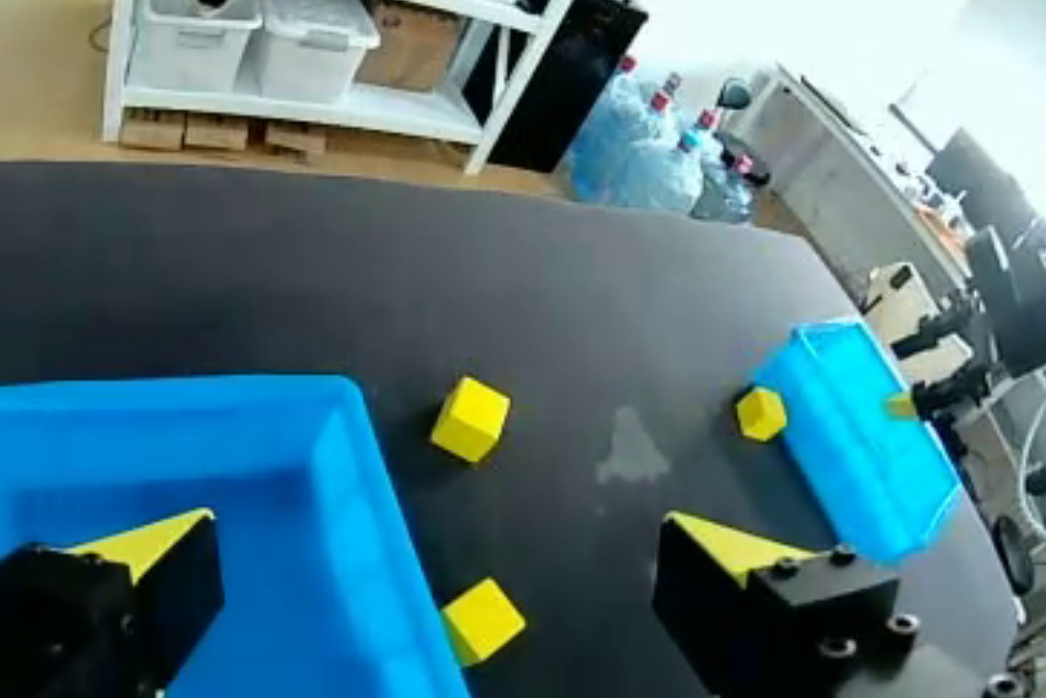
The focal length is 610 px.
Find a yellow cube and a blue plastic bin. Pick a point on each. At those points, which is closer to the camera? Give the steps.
Yellow cube: pixel (471, 425), depth ~ 31.7 cm
Blue plastic bin: pixel (880, 474), depth ~ 37.3 cm
Depths: 31.7 < 37.3
Closer to the camera: yellow cube
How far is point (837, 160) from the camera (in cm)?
270.2
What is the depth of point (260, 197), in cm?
41.1
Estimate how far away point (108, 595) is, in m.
0.07
